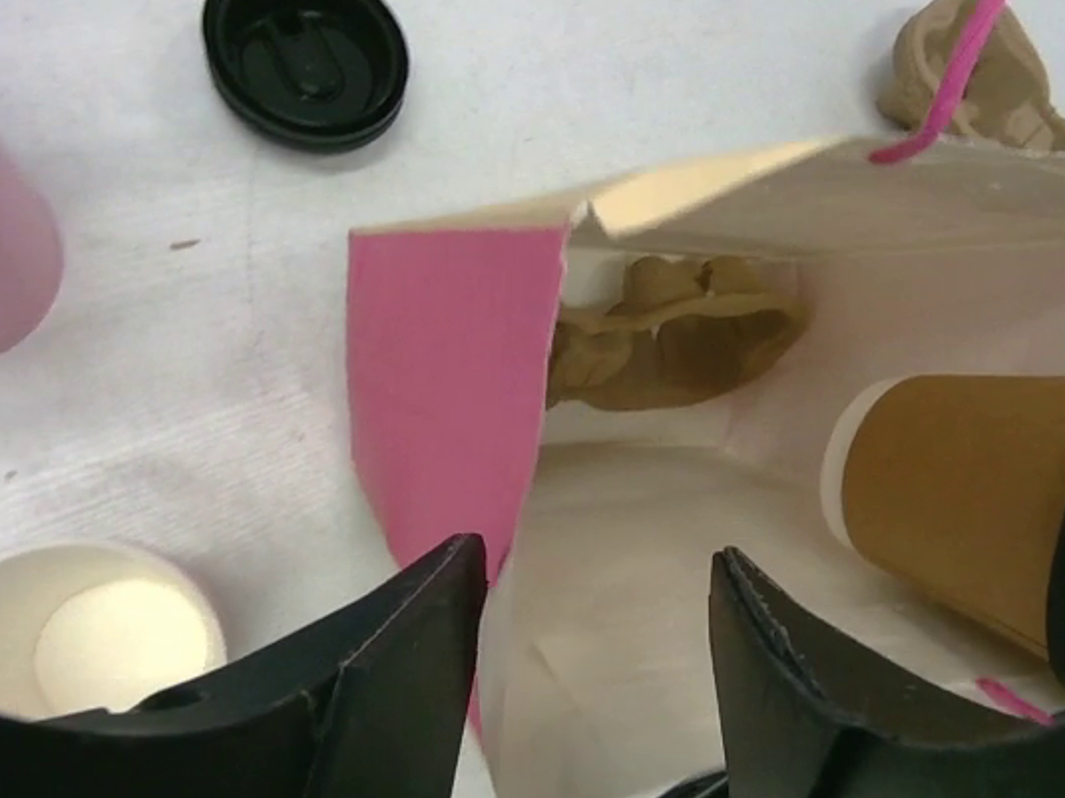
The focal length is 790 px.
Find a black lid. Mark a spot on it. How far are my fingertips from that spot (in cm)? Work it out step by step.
Where the fingertips would meet: pixel (594, 559), depth ≈ 14.9 cm
Black lid: pixel (309, 56), depth ≈ 37.3 cm
Ahead = object depth − fingertip depth = 37.3 − 14.9 = 22.4 cm
Right of the fingertips ≈ -14.5 cm
Down from the fingertips ≈ -21.5 cm
Straight-line distance = √(ahead² + right² + down²) = √(22.4² + (-14.5)² + (-21.5)²) = 34.3 cm
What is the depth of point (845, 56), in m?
0.533
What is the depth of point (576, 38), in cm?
45.3
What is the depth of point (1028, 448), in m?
0.188
